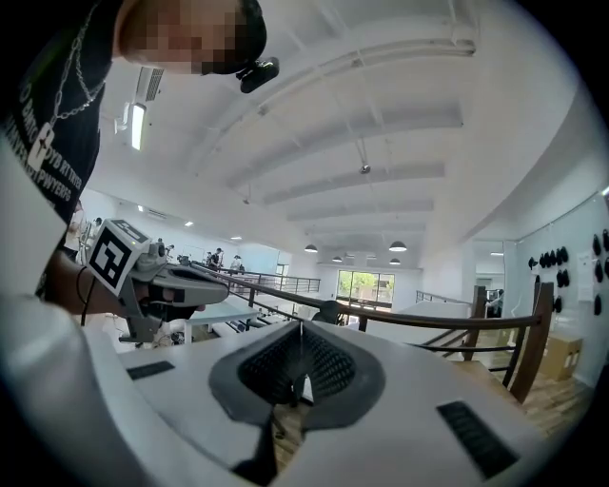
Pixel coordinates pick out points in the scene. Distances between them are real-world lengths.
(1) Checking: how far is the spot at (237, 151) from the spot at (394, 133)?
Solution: Roughly 314.2 centimeters
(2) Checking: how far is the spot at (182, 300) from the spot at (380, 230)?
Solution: Roughly 618.7 centimeters
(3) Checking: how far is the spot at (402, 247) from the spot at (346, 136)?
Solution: Roughly 322.7 centimeters
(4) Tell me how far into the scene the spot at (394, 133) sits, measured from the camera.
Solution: Roughly 181.2 centimeters
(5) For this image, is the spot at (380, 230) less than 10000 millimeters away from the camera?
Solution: Yep
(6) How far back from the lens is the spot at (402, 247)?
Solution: Roughly 363.2 centimeters
